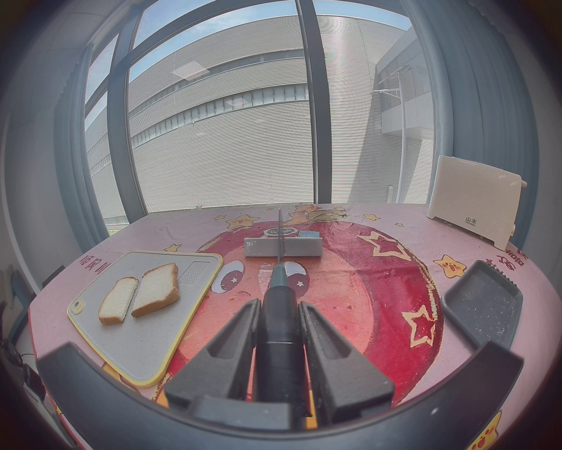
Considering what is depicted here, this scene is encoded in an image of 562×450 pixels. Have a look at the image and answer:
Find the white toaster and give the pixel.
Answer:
(474, 199)

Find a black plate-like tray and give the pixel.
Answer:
[483, 302]

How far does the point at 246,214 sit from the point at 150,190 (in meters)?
1.13

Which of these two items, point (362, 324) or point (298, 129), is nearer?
point (362, 324)

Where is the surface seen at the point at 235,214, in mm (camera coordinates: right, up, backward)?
(-127, 31, -416)

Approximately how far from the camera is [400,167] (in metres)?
0.66

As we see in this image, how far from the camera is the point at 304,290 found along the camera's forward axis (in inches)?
6.40

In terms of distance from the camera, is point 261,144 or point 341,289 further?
point 261,144

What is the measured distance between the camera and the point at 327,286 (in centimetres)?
16.3

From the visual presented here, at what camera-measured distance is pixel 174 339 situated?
0.10 meters

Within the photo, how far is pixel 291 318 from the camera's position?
0.225 ft

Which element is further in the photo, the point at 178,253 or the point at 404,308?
the point at 178,253

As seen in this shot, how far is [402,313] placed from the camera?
0.11 meters

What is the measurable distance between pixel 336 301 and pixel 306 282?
0.04 metres

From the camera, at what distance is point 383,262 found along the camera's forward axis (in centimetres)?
18.6

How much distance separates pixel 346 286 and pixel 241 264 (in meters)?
0.14

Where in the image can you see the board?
(141,345)

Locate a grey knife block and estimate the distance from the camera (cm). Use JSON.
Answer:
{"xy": [301, 246], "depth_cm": 21.5}

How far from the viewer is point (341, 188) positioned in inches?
29.84

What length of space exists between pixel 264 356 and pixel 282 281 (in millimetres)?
44

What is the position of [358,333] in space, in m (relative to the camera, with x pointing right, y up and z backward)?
(0.068, -0.094, -0.107)
